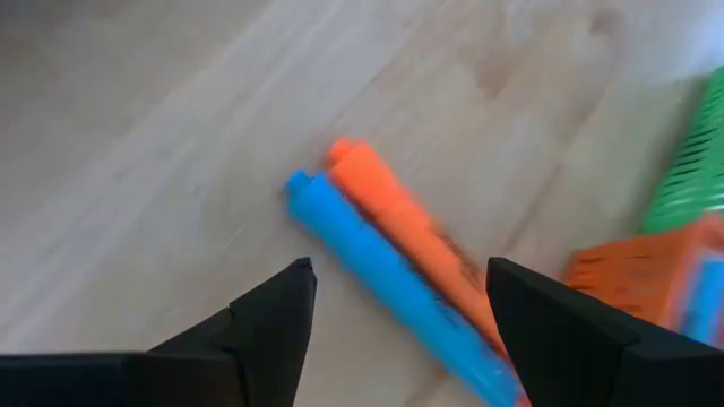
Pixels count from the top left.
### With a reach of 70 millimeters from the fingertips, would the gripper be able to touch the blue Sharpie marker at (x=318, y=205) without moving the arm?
Yep.

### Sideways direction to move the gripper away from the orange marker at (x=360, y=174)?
Right.

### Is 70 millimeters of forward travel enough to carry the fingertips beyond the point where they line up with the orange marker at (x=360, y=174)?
Yep.

